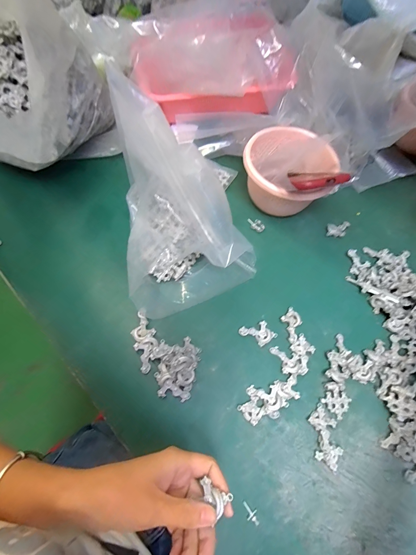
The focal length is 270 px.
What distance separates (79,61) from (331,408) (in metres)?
0.62

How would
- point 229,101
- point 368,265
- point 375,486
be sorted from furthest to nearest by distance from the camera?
point 229,101 → point 368,265 → point 375,486

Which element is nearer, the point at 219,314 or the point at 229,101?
the point at 219,314

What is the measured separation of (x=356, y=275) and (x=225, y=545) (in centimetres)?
39.3

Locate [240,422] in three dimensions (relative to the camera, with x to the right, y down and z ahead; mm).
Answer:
(40, 181, 341)

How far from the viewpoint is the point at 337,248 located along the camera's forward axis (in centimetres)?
46.6

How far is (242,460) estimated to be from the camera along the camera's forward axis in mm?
325

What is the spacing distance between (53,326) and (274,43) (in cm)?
56.4

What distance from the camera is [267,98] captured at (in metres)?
0.52

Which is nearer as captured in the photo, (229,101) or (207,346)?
(207,346)

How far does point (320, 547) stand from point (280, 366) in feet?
0.62

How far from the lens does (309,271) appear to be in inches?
17.57

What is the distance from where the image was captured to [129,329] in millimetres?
377

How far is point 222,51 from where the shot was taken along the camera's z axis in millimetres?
472

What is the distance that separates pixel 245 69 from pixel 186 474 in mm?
617

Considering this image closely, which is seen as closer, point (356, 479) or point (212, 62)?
point (356, 479)

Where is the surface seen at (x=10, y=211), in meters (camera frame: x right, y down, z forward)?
(-0.335, -0.111, 0.462)

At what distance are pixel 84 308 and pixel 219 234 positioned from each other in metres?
0.22

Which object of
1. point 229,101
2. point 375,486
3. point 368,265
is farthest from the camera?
point 229,101

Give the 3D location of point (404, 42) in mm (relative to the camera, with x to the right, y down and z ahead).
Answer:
(373, -447, 519)

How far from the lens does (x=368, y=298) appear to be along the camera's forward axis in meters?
0.43

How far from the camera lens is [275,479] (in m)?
0.32

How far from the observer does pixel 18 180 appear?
49.3 centimetres
